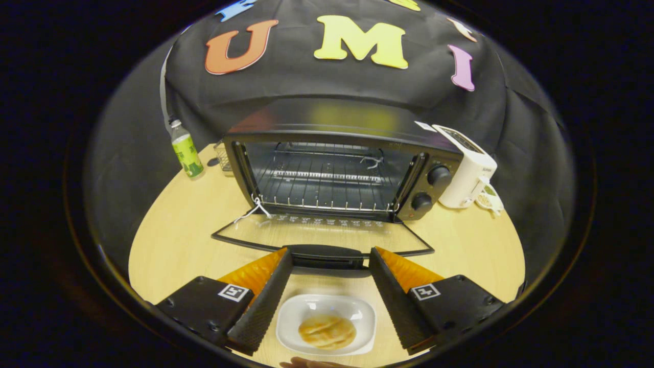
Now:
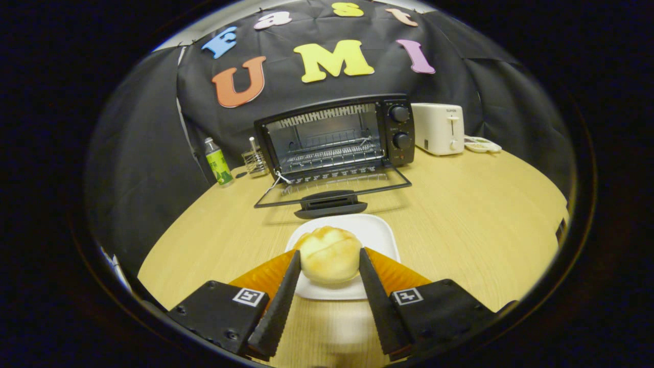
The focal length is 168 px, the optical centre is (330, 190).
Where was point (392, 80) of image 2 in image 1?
[423, 83]
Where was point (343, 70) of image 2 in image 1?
[370, 55]
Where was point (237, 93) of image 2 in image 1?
[229, 58]
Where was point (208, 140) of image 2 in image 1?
[176, 123]
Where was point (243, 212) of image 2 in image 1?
[215, 244]
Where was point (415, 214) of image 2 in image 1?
hidden
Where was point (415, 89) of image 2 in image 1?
[443, 100]
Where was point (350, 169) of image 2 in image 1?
[351, 218]
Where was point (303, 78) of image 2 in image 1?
[316, 53]
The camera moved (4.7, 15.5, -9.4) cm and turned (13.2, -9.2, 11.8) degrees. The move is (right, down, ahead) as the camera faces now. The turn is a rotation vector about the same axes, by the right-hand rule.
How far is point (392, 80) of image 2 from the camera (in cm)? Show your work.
In image 1: (423, 83)
Lens distortion: too large to triangulate
Depth by eye ≈ 57.3 cm
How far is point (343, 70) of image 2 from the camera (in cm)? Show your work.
In image 1: (370, 55)
Lens distortion: too large to triangulate
Depth by eye ≈ 56.4 cm
